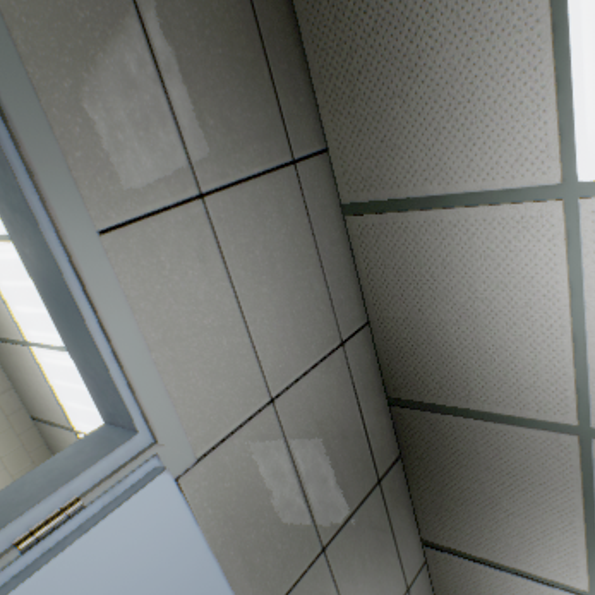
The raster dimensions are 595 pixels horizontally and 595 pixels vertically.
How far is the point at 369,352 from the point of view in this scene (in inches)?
105

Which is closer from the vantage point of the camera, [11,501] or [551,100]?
[11,501]

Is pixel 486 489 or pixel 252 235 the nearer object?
pixel 252 235

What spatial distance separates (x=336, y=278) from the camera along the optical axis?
2464 mm

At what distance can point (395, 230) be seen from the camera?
232 centimetres

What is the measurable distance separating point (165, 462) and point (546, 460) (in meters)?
1.62

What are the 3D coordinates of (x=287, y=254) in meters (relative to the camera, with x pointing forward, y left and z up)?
(2.23, 0.03, 0.16)

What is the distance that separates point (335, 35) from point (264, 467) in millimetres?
1669

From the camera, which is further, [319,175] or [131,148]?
[319,175]

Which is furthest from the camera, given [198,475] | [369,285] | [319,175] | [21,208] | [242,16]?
[369,285]

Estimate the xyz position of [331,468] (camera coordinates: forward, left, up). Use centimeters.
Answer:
(246, -17, -79)

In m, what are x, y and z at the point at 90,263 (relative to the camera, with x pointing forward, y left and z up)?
(1.62, 0.56, 0.09)

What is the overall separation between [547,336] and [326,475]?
1.14 m

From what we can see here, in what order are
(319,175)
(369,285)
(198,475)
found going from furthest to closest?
1. (369,285)
2. (319,175)
3. (198,475)

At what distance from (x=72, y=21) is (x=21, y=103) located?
0.97 ft

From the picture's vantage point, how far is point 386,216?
7.60 ft

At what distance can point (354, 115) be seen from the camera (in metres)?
2.23

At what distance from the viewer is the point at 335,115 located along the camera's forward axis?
7.50 feet

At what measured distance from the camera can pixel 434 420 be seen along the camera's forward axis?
2.61 meters

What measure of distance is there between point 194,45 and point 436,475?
2.22 meters

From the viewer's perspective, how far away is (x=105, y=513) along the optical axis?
1.59 m

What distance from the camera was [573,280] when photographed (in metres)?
1.91

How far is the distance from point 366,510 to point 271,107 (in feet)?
6.25
